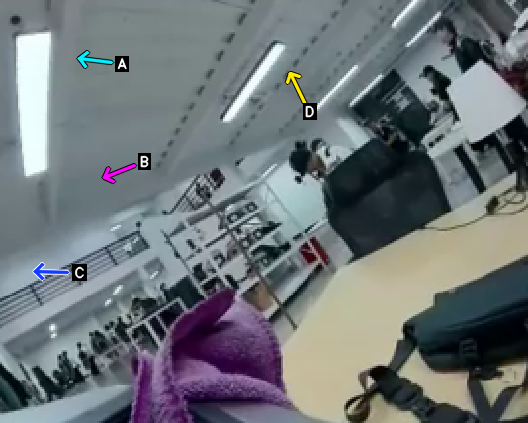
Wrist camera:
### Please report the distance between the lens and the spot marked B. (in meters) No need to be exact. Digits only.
3.2

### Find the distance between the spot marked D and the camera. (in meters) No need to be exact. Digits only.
4.6

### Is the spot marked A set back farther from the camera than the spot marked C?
No

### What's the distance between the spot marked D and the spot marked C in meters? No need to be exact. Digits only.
5.1

